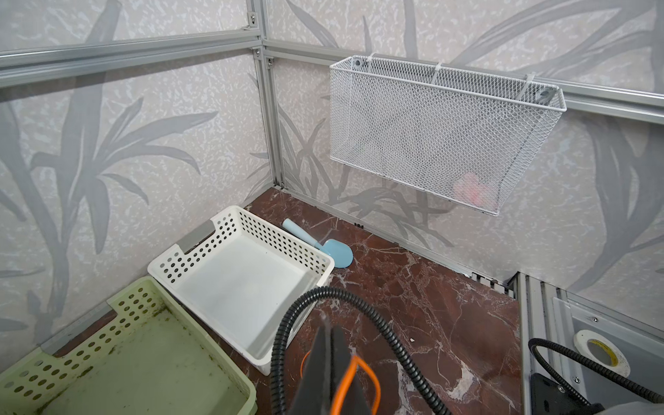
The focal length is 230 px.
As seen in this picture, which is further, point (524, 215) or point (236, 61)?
point (236, 61)

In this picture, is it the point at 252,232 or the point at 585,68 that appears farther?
the point at 252,232

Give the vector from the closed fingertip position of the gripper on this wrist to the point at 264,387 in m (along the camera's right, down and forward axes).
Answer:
(-0.107, 0.221, 0.280)

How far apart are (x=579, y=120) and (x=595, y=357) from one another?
15.42 inches

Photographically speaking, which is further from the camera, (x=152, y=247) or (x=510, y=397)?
(x=152, y=247)

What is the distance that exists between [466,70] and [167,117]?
0.580 metres

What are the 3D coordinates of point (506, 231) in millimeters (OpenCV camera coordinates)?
(394, 52, 522)

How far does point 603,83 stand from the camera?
0.340 metres

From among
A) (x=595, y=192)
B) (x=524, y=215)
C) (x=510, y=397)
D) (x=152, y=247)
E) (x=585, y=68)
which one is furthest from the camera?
(x=152, y=247)

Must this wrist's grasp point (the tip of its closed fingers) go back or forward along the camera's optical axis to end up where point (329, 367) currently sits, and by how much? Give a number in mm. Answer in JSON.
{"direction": "back", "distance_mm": 23}

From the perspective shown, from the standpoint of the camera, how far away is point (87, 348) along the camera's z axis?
373mm

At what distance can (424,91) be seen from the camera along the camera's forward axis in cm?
35.6

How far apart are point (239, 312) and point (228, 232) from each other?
190 millimetres

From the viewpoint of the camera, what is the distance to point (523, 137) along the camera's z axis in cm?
32.8

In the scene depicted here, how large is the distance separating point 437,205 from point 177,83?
62.7 cm

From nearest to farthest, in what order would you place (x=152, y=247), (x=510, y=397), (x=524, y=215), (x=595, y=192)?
(x=510, y=397)
(x=595, y=192)
(x=524, y=215)
(x=152, y=247)

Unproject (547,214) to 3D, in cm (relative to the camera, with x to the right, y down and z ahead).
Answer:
(43.0, 1.4, 46.2)

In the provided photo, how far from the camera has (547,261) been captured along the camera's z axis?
1.671ft

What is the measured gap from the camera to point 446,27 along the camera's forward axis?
0.399m

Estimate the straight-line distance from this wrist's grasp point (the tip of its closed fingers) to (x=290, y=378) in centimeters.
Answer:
36.7

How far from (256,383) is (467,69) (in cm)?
61.6

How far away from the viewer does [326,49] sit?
19.64 inches

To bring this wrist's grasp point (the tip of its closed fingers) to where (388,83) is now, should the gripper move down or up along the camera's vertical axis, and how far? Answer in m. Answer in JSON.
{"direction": "up", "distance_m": 0.238}

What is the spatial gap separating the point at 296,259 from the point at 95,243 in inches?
14.93

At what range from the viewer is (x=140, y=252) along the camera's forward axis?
0.513m

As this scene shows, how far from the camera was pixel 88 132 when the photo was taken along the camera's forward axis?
0.381m

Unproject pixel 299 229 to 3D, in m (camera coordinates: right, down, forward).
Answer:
(-0.080, 0.054, 0.594)
